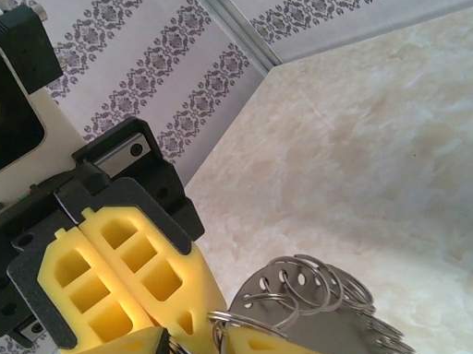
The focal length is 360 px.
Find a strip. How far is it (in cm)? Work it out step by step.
Position in the image: (188, 121)
Edge pixels: (190, 93), (214, 112)
Apparent span = √((214 - 190)² + (112 - 93)²) = 31 px
True span ≈ 7.1 cm
Depth = focal length · true span / apparent span = 360 · 7.1 / 31 = 82.5 cm
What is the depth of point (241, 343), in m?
0.079
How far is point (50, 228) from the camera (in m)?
0.126
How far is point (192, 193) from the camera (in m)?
0.748
